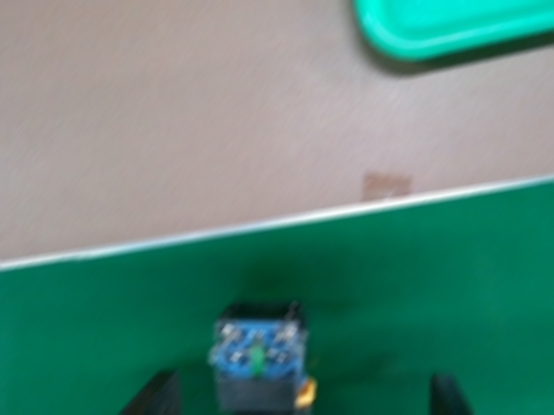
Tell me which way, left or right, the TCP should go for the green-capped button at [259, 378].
To reach the green-capped button at [259, 378], the hand has to go left.
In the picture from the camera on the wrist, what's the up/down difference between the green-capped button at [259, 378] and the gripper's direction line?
Looking through the wrist camera, the vertical separation between the gripper's forward line and the green-capped button at [259, 378] is 0.5 cm up.
